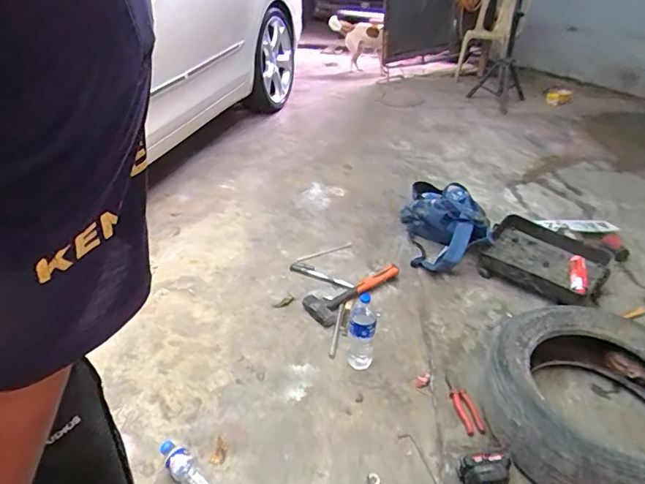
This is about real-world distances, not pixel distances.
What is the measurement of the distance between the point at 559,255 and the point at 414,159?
107.9 cm

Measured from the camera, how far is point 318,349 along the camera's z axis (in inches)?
55.85

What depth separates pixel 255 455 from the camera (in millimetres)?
1128

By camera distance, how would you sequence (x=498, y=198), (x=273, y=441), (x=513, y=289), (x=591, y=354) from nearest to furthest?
(x=273, y=441), (x=591, y=354), (x=513, y=289), (x=498, y=198)

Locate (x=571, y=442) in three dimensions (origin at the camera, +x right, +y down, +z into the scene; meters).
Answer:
(0.542, 0.437, 1.013)

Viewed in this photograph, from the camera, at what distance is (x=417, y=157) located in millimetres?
2665

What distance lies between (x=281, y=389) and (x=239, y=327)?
295mm

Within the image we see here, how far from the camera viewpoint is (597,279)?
1.744 meters

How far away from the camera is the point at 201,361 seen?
1.372 meters

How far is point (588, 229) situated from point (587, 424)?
3.821 feet

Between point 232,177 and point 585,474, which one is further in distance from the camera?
point 232,177

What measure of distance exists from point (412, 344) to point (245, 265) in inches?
27.20

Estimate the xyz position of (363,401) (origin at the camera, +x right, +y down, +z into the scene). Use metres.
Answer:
(0.111, 0.434, 1.270)

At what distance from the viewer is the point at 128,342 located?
143.7 centimetres

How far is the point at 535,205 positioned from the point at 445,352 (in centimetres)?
123.1

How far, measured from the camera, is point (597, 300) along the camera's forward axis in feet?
5.633

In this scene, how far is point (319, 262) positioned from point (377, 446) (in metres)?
0.778

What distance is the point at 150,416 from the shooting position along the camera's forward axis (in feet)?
3.963

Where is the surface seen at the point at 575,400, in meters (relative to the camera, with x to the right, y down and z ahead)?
(0.725, 0.454, 1.334)

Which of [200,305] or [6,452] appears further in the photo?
[200,305]

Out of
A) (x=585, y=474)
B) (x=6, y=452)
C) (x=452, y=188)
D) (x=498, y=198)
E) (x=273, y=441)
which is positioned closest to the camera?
(x=6, y=452)

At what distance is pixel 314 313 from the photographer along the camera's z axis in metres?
1.518

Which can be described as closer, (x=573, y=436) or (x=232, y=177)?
(x=573, y=436)
